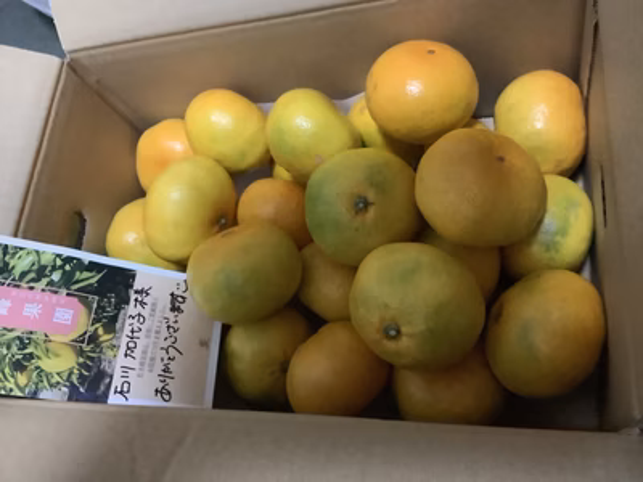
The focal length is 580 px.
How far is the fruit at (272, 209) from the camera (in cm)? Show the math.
Opposite edges: (237, 213), (304, 213)
Physical size ≈ 5.8 cm
Apparent size = 304 - 237 = 67 px
Depth = focal length · physical size / apparent size = 580 · 5.8 / 67 = 50.2 cm
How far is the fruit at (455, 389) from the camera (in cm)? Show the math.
Opposite edges: (393, 386), (501, 387)
Physical size ≈ 7.8 cm
Apparent size = √((501 - 393)² + (387 - 386)²) = 108 px
Depth = focal length · physical size / apparent size = 580 · 7.8 / 108 = 41.9 cm
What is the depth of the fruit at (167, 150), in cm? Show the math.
Opposite edges: (135, 168), (185, 129)
Physical size ≈ 5.9 cm
Apparent size = √((185 - 135)² + (168 - 129)²) = 63 px
Depth = focal length · physical size / apparent size = 580 · 5.9 / 63 = 54.3 cm
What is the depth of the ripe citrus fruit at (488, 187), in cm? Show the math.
Opposite edges: (414, 187), (546, 187)
Physical size ≈ 7.9 cm
Apparent size = 546 - 414 = 132 px
Depth = focal length · physical size / apparent size = 580 · 7.9 / 132 = 34.7 cm
